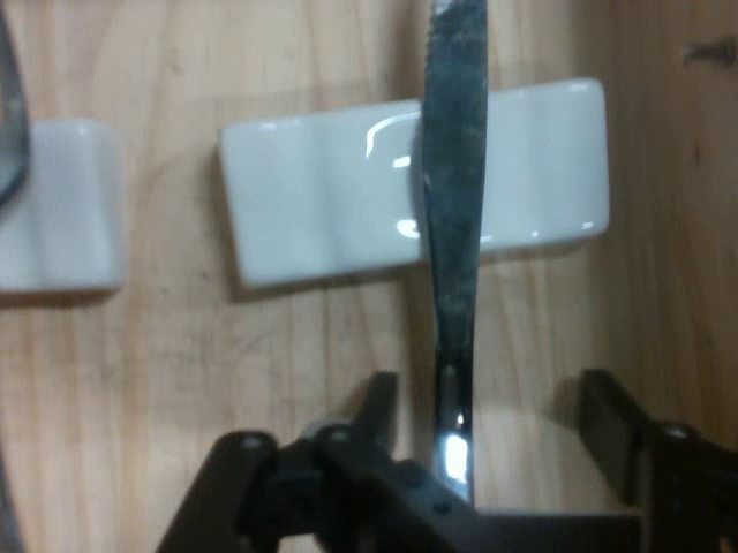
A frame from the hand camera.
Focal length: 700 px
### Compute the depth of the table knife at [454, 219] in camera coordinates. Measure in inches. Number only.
7.2

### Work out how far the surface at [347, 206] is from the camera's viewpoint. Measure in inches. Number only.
7.2

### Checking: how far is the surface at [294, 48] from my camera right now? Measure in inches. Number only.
7.9

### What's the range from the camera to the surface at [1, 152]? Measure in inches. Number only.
7.2

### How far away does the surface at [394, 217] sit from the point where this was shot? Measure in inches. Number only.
7.2

